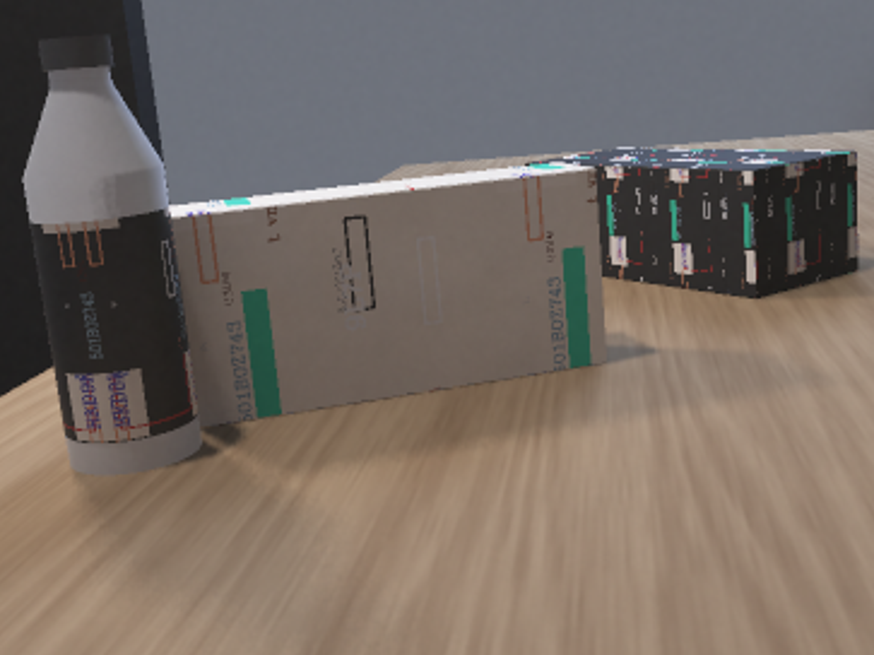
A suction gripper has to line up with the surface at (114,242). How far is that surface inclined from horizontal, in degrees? 90°
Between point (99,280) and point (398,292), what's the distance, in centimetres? 15.3 cm
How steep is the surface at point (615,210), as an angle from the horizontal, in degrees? 90°
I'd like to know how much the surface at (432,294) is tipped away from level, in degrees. 90°
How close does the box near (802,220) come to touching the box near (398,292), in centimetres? 14.6 cm
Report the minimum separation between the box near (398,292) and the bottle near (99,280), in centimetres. 0.7 cm
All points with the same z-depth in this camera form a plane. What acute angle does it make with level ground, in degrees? 77°
